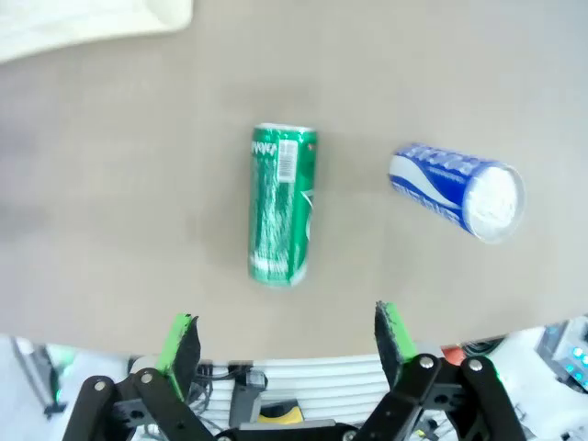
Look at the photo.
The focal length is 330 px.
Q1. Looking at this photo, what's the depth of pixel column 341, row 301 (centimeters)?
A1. approx. 34.4cm

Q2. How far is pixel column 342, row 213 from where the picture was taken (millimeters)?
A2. approx. 312mm

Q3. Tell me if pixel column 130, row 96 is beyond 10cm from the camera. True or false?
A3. true

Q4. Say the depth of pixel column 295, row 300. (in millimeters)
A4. approx. 337mm

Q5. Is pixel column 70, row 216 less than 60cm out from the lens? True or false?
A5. true

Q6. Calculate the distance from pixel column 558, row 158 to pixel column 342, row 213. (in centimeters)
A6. approx. 30.2cm

